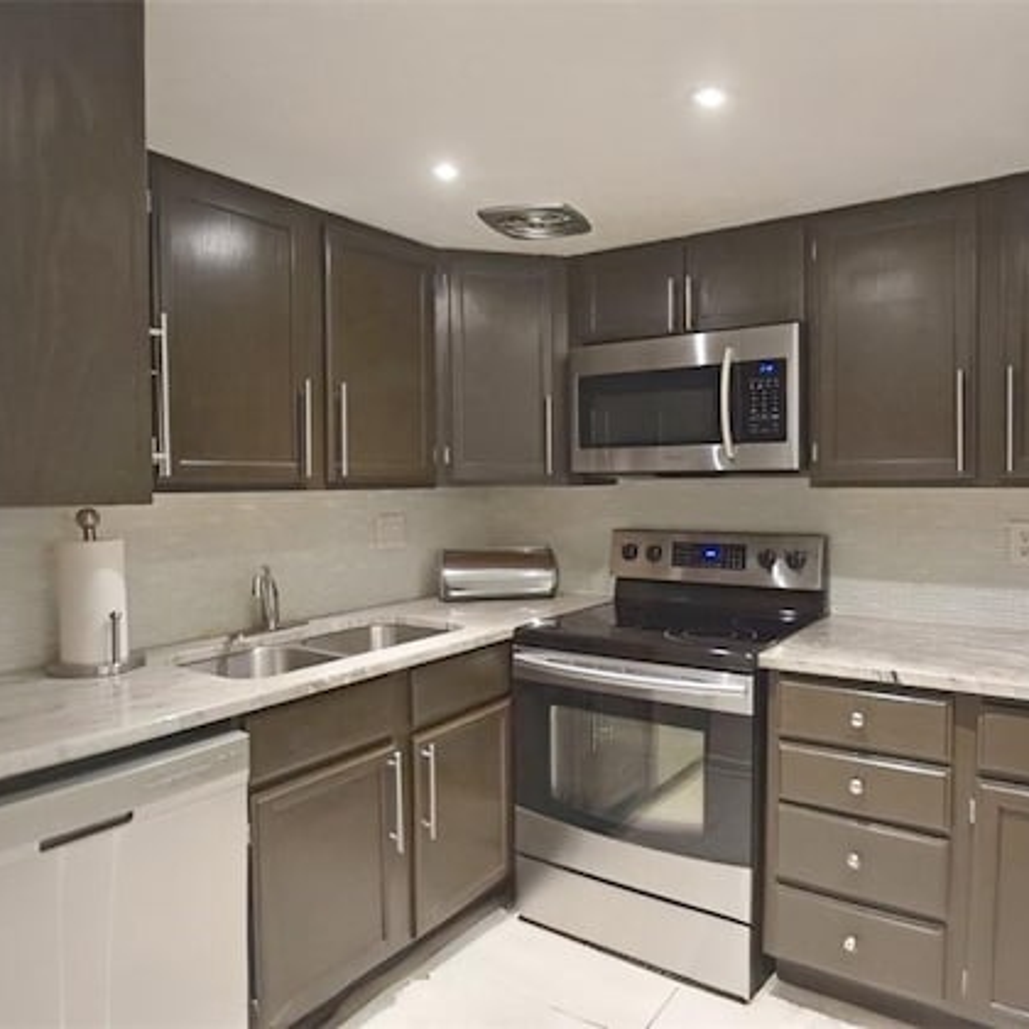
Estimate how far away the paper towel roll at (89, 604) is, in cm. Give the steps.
Opposite edges: (94, 540), (98, 669)
Physical span ≈ 29.5 cm
Apparent span = √((98 - 94)² + (669 - 540)²) = 129 px
Focal length ≈ 770 px
Depth = focal length × physical span / apparent span = 770 × 29.5 / 129 = 176.1 cm
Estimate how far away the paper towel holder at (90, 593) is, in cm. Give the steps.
Opposite edges: (93, 508), (93, 677)
Physical span ≈ 39.2 cm
Apparent span = 677 - 508 = 169 px
Depth = focal length × physical span / apparent span = 770 × 39.2 / 169 = 178.6 cm
